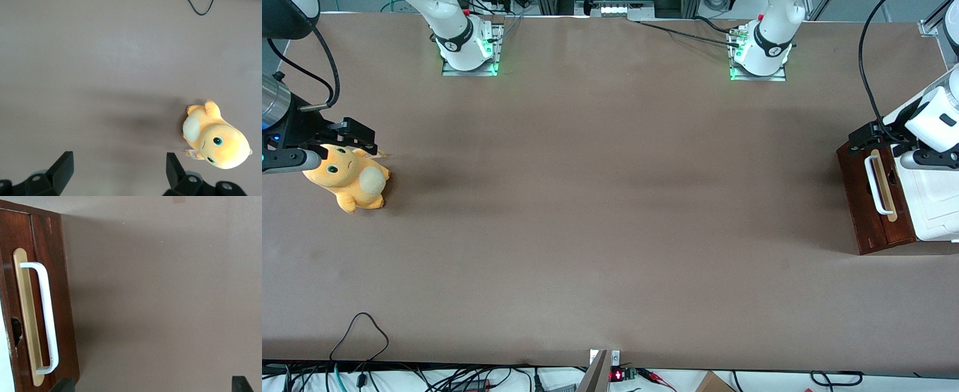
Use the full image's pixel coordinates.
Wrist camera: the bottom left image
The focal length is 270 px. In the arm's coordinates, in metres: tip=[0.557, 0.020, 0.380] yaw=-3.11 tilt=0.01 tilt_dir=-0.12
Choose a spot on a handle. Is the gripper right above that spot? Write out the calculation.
Handle: at (49, 321)
Spot straight below the gripper: (166, 278)
Error right in the image: about -0.169 m
Error up in the image: about -0.039 m
Image right, in the arm's axes = (cos(yaw), sin(yaw)) = (cos(-3.11), sin(-3.11)) = (-1.000, -0.032)
Image up, in the arm's axes = (-sin(yaw), cos(yaw)) = (0.032, -1.000)
Move = error right * image right + error up * image up = -0.169 * (-1.000, -0.032) + (-0.039) * (0.032, -1.000) = (0.168, 0.044) m
Target = tip + move = (0.557, 0.020) + (0.168, 0.044) = (0.725, 0.064) m
Distance to move = sqrt(0.168^2 + 0.044^2) = 0.174 m
Lined up (within 0.02 m)? 0.174 >= 0.02, so no
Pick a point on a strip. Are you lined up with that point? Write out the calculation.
Strip: at (29, 315)
Spot straight below the gripper: (166, 278)
Error right in the image: about -0.195 m
Error up in the image: about -0.027 m
Image right, in the arm's axes = (cos(yaw), sin(yaw)) = (cos(-3.11), sin(-3.11)) = (-1.000, -0.032)
Image up, in the arm's axes = (-sin(yaw), cos(yaw)) = (0.032, -1.000)
Move = error right * image right + error up * image up = -0.195 * (-1.000, -0.032) + (-0.027) * (0.032, -1.000) = (0.194, 0.033) m
Target = tip + move = (0.557, 0.020) + (0.194, 0.033) = (0.751, 0.053) m
Distance to move = sqrt(0.194^2 + 0.033^2) = 0.197 m
Lined up (within 0.02 m)? 0.197 >= 0.02, so no
